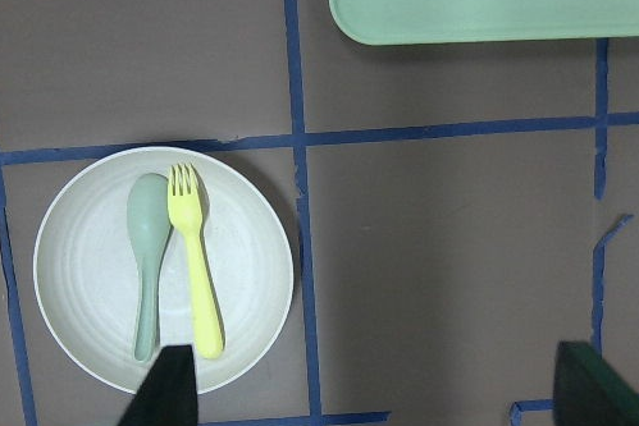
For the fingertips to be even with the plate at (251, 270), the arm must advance 309 millimeters.
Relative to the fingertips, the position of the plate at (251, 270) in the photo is higher.
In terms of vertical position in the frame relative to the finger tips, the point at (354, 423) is further down.
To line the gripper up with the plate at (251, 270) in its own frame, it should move 82 millimeters left and 72 millimeters down.
